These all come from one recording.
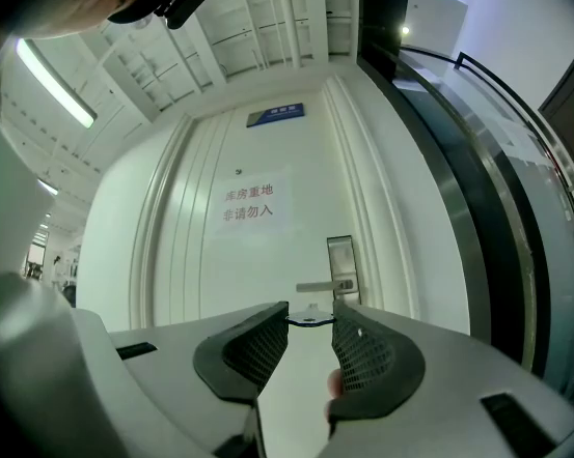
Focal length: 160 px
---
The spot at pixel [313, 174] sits 51.2 cm from the camera.
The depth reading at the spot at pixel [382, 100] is 53.2 cm.
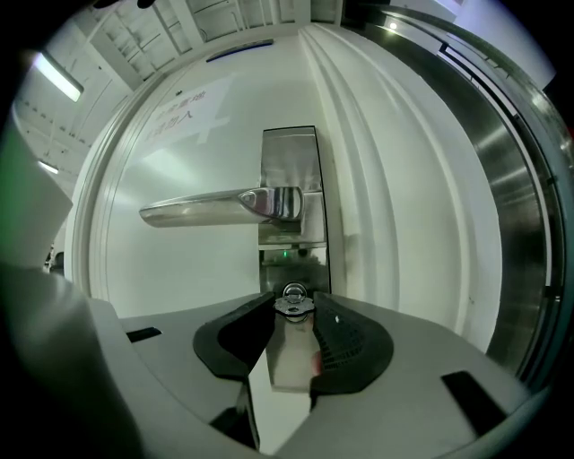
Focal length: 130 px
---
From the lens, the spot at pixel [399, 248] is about 8.6 cm away.
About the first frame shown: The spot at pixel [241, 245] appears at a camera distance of 48.9 cm.
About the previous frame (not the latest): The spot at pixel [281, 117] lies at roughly 65.2 cm from the camera.
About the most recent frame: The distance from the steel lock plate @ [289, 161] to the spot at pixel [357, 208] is 8.8 cm.
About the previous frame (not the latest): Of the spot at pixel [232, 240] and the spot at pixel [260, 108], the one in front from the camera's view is the spot at pixel [232, 240].
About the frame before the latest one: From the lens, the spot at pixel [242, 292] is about 44.2 cm away.
